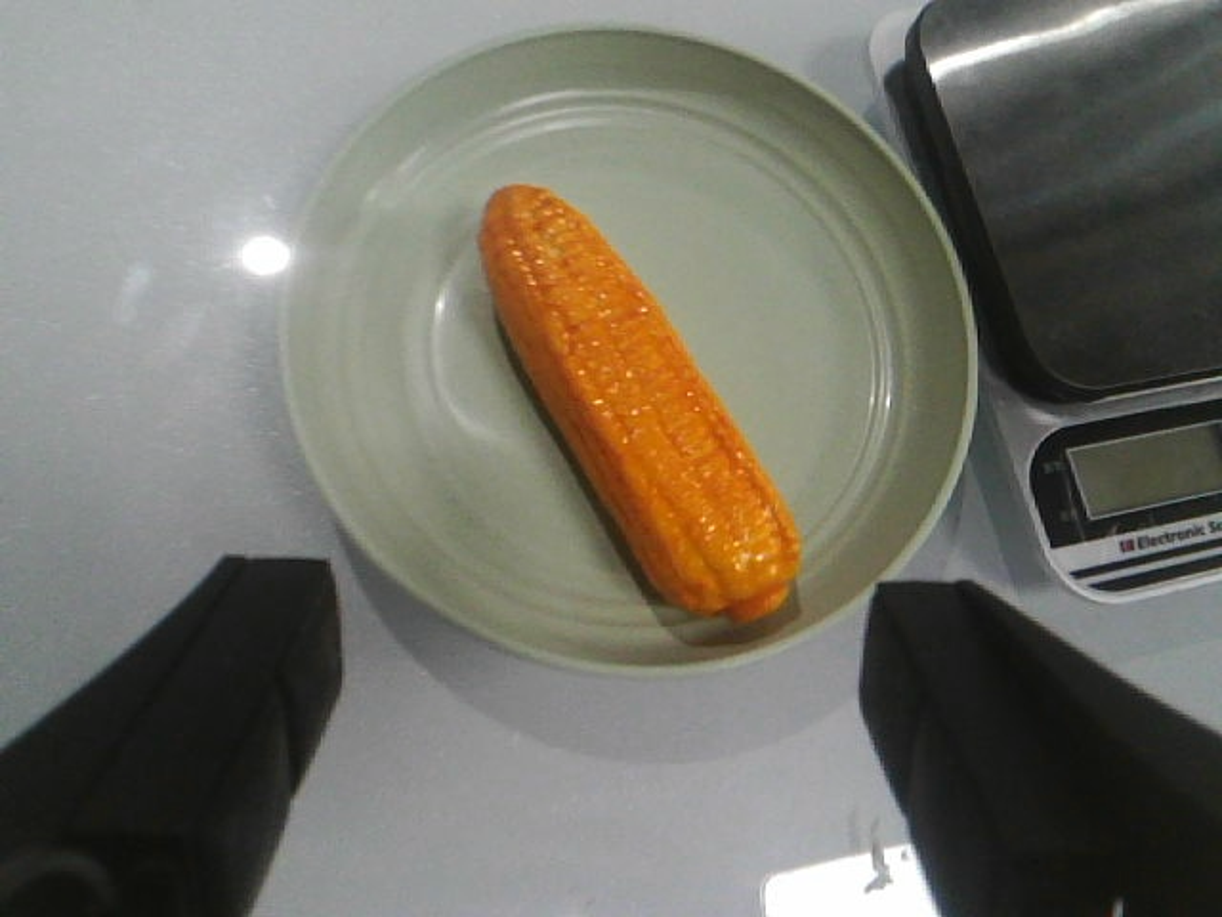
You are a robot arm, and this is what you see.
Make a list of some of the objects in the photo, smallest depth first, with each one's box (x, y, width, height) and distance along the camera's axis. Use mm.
orange toy corn: [479, 185, 321, 436], 240 mm
electronic kitchen scale: [871, 0, 351, 602], 295 mm
green plate: [283, 29, 693, 645], 303 mm

